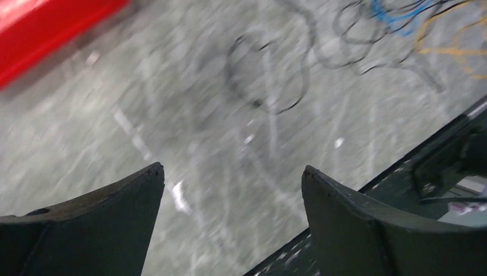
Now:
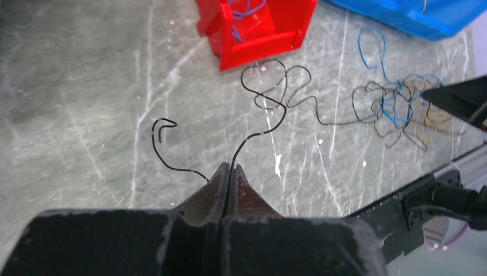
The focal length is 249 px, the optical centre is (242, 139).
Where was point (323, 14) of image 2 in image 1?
out of view
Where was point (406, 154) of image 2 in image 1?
[416, 103]
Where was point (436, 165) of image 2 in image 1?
[474, 100]
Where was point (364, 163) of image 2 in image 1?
[339, 142]
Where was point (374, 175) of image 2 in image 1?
[358, 153]
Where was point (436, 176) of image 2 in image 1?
[471, 117]
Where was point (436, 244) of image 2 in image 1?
[467, 208]
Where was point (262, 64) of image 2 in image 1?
[89, 48]
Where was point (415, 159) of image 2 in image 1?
[434, 104]
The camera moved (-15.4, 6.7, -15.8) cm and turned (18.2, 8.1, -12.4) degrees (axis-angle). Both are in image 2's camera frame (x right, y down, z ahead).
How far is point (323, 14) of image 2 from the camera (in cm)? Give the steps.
In image 1: out of view, so can't triangulate
Estimated depth ≈ 38.2 cm
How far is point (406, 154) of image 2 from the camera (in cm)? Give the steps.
In image 1: (416, 103)
Lens distortion: small
Without the rotation = (416, 103) rotated by (-18.2, -8.1, 12.4) degrees = (367, 215)
Disparity in y = 215 - 154 = 61 px
Pixels from centre = 215 - 139 = 76 px
Depth = (focal length * move down - pixels from centre * move ahead) / disparity = (249 * 6.7 - 76 * (-15.8)) / 61 = (1668.3 - (-1200.8)) / 61 = 2869.1 / 61 = 47.0 cm
